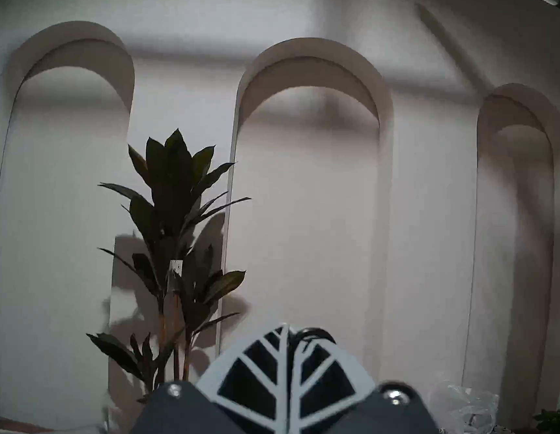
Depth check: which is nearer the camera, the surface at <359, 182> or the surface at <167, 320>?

It looks like the surface at <167, 320> is nearer.

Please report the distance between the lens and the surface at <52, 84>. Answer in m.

I'd say 1.64 m.

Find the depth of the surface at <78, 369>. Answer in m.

It's roughly 1.54 m from the lens.

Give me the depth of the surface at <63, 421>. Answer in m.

Somewhere near 1.51 m.

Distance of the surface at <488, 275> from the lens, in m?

The depth is 1.77 m.

